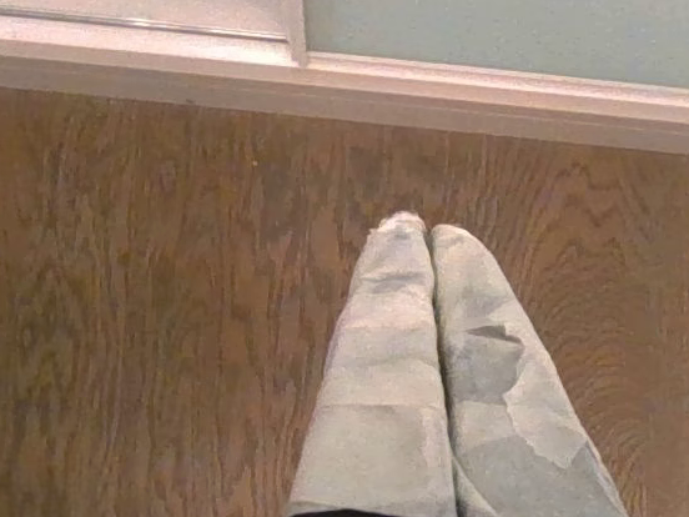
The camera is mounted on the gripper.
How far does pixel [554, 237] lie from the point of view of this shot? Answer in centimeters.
68cm.
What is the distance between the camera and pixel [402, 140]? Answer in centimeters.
70cm.
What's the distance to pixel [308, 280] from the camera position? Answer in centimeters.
67cm.
